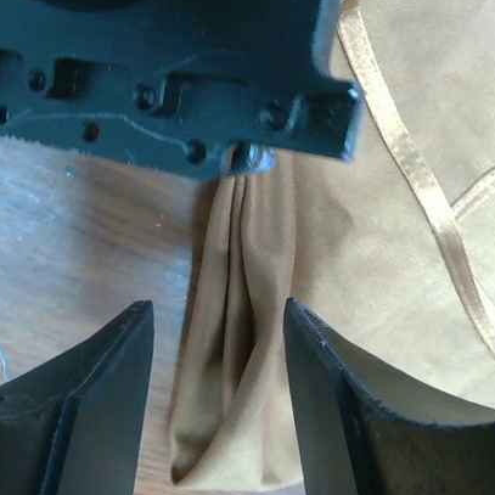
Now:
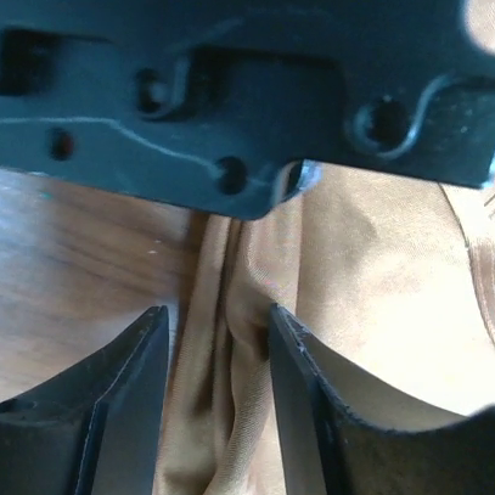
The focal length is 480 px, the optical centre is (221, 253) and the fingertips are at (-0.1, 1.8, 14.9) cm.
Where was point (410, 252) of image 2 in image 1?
[384, 238]
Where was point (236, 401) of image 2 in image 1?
[243, 362]
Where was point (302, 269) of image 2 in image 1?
[296, 253]
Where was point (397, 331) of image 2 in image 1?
[379, 311]
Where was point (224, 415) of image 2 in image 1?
[232, 374]
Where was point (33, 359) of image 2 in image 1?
[56, 315]
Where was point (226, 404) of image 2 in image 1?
[235, 365]
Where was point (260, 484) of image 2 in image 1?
[263, 449]
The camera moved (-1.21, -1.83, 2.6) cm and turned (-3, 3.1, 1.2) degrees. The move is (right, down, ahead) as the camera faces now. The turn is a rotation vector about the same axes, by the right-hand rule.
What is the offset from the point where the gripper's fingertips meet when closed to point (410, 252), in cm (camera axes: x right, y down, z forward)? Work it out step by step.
Match in image 1: (384, 238)
Lens distortion: small
Corrected for the turn = (384, 238) rotated by (3, -3.1, -1.2) degrees = (355, 210)
Shift in x = 355 − 410 = -55 px
Pixels from centre = 355 − 221 = 134 px
Depth = (focal length × move right − pixels from centre × move ahead) / shift = (480 × (-1.21) − 134 × 2.6) / (-55) = (-580.8 − 348.4) / (-55) = -929.2 / (-55) = 16.9 cm
Right of the camera = (x − centre x) × depth / focal length = (410 − 221) × 16.9 / 480 = 6.7 cm
Down from the camera = (y − centre y) × depth / focal length = (252 − 253) × 16.9 / 480 = 0.0 cm
Offset = (right, down, depth) − fingertips = (6.7, 0.0, 16.9) − (-0.1, 1.8, 14.9) = (6.8, -1.8, 2.0) cm
Between the fingers? no
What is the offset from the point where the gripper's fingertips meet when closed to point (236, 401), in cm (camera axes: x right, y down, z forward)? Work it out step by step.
Match in image 1: (243, 362)
Lens distortion: small
Corrected for the turn = (243, 362) rotated by (3, -3.1, -1.2) degrees = (219, 336)
Shift in y = 336 − 401 = -65 px
Pixels from centre = 336 − 253 = 83 px
Depth = (focal length × move down − pixels from centre × move ahead) / shift = (480 × (-1.83) − 83 × 2.6) / (-65) = (-878.4 − 215.8) / (-65) = -1094.2 / (-65) = 16.8 cm
Right of the camera = (x − centre x) × depth / focal length = (236 − 221) × 16.8 / 480 = 0.5 cm
Down from the camera = (y − centre y) × depth / focal length = (401 − 253) × 16.8 / 480 = 5.2 cm
Offset = (right, down, depth) − fingertips = (0.5, 5.2, 16.8) − (-0.1, 1.8, 14.9) = (0.6, 3.4, 1.9) cm
Between the fingers? no
